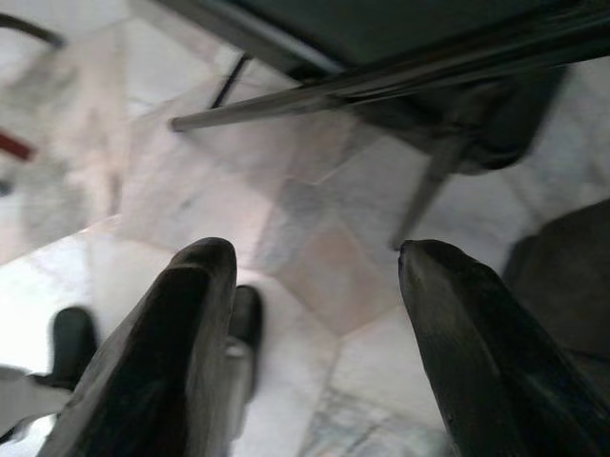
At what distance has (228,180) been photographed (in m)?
0.66

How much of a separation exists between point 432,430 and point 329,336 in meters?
0.24

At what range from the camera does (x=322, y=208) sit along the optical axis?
66.8 centimetres

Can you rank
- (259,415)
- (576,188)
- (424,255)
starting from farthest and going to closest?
(576,188)
(259,415)
(424,255)

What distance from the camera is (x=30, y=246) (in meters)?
0.64

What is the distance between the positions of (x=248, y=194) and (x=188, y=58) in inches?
10.53

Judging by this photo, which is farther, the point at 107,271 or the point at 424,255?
the point at 107,271

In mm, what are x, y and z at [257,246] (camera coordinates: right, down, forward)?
(-80, 38, 658)

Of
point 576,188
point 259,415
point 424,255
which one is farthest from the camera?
point 576,188

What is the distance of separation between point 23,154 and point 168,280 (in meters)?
0.42

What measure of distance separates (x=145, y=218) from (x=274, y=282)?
24.7 cm

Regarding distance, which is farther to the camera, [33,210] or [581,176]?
[581,176]

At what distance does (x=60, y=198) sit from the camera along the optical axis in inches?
25.50

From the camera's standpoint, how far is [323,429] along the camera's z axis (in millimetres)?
639

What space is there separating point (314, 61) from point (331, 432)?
0.60 meters

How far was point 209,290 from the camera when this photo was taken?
0.07 m

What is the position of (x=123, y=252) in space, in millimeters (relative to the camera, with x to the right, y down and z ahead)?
(-307, 49, 645)

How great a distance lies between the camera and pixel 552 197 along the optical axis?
2.536 ft

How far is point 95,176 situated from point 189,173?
0.16 m

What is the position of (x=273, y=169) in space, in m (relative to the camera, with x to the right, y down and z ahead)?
(-0.055, -0.094, 0.669)

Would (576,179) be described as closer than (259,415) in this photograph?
No

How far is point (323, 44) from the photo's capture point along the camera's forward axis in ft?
0.87

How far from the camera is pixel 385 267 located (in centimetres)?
66.5
